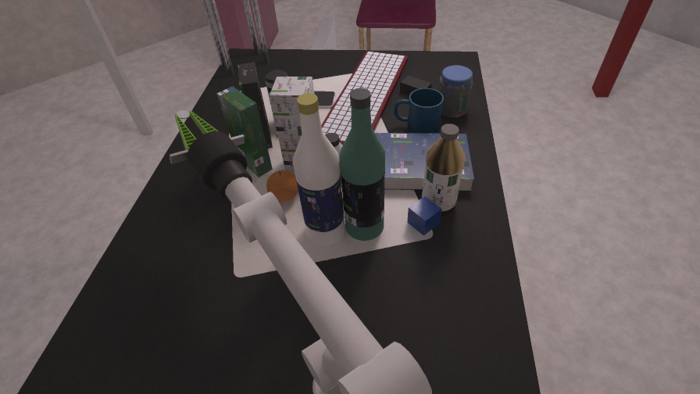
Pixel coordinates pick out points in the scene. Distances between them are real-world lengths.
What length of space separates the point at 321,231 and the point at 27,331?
1570 millimetres

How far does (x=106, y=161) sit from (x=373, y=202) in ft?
6.992

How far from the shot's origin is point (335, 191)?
0.718m

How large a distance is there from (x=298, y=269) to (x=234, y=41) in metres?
2.439

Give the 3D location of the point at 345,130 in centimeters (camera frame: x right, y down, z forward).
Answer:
(-1.0, -16.0, 101.5)

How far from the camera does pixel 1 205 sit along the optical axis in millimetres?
2140

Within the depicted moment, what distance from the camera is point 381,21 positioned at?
2.334 meters

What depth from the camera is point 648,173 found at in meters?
2.087

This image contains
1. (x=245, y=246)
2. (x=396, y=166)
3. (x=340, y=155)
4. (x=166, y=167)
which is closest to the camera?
(x=340, y=155)

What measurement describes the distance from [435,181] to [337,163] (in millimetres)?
200

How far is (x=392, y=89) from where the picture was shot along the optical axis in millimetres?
1133

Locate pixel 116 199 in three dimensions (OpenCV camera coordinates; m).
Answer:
(-1.175, 0.014, 2.132)

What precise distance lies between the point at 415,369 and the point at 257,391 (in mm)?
362

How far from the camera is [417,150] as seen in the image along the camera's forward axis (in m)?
0.926

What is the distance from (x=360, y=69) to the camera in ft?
3.944

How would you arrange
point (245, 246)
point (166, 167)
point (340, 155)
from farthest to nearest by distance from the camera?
point (166, 167), point (245, 246), point (340, 155)

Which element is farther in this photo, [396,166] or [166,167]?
[166,167]

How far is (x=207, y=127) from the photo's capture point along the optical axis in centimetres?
75.6

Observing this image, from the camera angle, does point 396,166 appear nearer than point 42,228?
Yes

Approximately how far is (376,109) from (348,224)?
15.45 inches

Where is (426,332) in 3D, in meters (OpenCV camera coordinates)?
(0.123, 0.217, 0.678)

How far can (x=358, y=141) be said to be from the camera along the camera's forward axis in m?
0.654

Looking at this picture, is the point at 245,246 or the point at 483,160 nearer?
the point at 245,246
